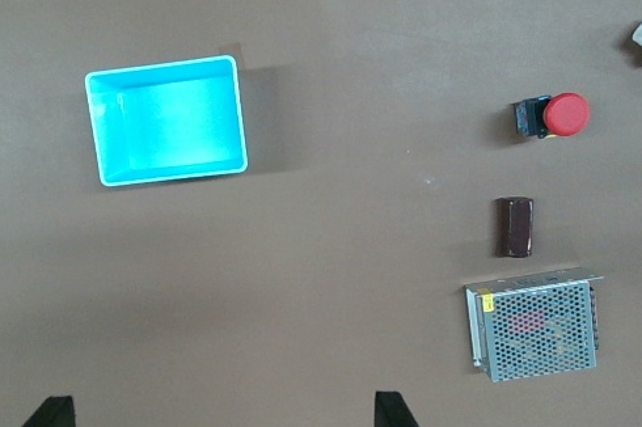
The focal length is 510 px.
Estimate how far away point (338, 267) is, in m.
0.565
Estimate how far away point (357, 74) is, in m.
0.531
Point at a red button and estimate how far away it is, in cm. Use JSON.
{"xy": [567, 109], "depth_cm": 45.4}
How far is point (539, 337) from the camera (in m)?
0.528
